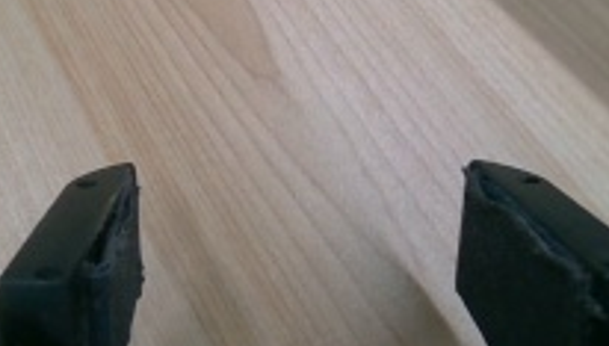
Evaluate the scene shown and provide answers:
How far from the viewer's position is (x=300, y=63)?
0.462 feet

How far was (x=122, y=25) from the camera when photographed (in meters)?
0.144

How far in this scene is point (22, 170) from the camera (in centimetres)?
12.6

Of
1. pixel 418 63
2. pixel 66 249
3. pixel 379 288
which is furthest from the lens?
pixel 418 63

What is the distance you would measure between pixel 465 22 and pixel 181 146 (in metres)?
0.070

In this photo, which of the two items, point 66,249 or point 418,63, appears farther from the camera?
point 418,63

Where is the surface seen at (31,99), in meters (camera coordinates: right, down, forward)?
(-0.059, -0.016, 0.134)

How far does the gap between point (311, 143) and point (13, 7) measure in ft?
0.258

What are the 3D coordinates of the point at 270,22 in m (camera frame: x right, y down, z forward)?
(-0.008, -0.034, 0.146)

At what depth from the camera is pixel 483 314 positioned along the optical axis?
0.296 feet

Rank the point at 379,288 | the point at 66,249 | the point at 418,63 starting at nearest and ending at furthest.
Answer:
the point at 66,249 < the point at 379,288 < the point at 418,63

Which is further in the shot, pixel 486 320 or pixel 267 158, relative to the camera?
pixel 267 158

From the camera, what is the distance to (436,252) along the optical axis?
122mm

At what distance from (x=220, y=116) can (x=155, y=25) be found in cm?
2.9

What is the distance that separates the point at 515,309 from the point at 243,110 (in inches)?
2.82

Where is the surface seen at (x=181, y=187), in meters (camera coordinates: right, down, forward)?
(-0.024, 0.003, 0.125)

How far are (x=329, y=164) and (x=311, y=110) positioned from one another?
0.043 feet

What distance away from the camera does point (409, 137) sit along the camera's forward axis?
0.438ft

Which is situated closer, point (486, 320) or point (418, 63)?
point (486, 320)

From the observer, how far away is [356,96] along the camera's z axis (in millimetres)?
137

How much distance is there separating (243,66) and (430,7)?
0.045 m

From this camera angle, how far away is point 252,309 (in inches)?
4.54

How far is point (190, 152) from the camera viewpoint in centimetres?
12.9
